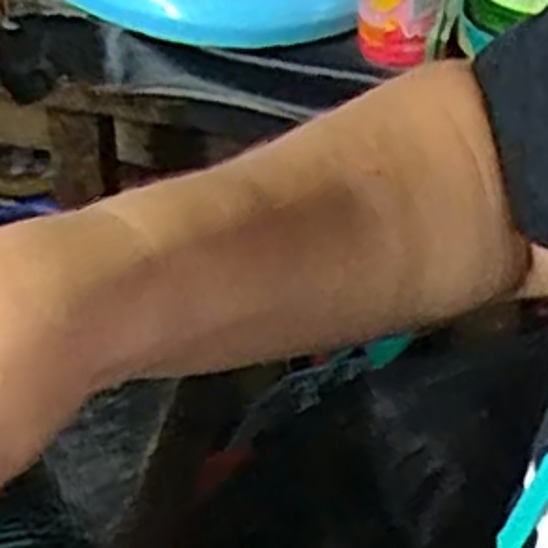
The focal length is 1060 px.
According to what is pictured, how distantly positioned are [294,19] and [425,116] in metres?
0.378

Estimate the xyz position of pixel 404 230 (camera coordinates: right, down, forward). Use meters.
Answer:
(0.040, -0.013, 0.323)

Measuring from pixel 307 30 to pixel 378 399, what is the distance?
1.036 ft

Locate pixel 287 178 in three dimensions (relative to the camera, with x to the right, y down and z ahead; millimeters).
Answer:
(4, -27, 298)

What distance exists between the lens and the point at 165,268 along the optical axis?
24.9 centimetres

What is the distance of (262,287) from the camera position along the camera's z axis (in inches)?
11.27

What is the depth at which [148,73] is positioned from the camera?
73.4cm

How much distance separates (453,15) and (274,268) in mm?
423

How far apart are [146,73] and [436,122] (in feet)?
1.382

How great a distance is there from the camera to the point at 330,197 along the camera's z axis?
30.3 centimetres

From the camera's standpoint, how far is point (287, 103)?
2.408 ft

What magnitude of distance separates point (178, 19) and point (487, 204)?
1.365 ft

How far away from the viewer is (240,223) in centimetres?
27.2

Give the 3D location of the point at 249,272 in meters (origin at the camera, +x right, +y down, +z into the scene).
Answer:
(-0.006, -0.001, 0.279)

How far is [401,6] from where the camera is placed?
2.167ft

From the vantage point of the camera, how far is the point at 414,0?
2.155 ft

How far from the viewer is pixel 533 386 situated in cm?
47.8
